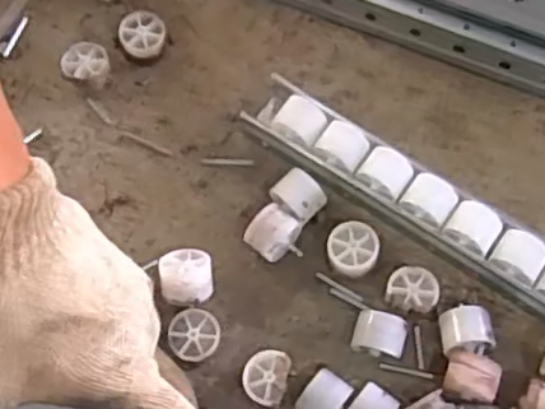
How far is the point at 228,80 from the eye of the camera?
0.631 metres

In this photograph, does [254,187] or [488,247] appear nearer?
[488,247]

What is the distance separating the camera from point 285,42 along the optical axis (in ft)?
2.091

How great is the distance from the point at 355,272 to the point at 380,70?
0.574ft

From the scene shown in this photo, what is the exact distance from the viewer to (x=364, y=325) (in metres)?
0.534

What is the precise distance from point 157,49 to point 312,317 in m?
0.238

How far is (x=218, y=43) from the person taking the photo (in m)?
0.641

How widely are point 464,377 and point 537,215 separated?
14.6 centimetres

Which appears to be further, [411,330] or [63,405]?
[411,330]

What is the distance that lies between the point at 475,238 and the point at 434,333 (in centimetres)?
7.2

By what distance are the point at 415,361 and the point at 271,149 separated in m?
0.187

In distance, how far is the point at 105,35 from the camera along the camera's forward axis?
2.144 ft

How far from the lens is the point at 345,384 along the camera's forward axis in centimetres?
52.7

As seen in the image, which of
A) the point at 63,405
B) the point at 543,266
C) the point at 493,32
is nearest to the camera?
the point at 63,405

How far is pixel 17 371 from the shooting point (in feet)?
0.981

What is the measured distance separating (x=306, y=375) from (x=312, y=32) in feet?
0.895

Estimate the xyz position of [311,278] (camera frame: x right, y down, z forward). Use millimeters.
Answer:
(28, 52, 566)

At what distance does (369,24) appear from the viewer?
627mm

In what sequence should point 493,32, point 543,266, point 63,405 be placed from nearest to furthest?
point 63,405 < point 543,266 < point 493,32

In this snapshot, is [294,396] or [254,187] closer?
[294,396]

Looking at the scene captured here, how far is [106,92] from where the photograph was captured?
621 millimetres

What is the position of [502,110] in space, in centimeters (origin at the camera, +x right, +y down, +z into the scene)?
(17.7, -7.2, 60.8)

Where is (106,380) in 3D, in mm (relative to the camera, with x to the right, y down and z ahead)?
(-64, 68, 311)
